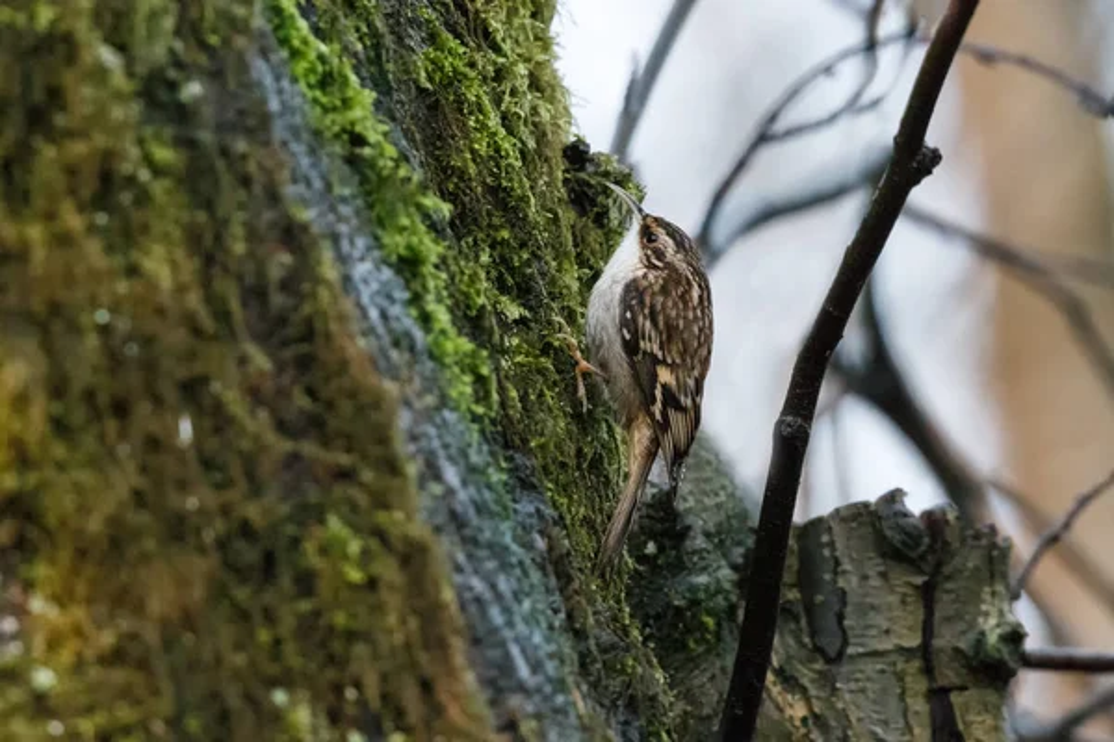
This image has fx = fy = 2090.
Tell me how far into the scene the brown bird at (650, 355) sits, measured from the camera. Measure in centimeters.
63.1 centimeters.
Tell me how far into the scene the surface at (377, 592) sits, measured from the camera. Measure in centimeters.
36.5 centimeters.
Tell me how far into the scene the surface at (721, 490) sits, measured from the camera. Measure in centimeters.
56.4 centimeters.
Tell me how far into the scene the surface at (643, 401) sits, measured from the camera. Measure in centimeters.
61.4 centimeters.
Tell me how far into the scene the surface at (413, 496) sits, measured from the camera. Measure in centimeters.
37.1 centimeters.
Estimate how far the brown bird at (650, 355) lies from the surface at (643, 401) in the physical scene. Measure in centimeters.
2.2 centimeters.
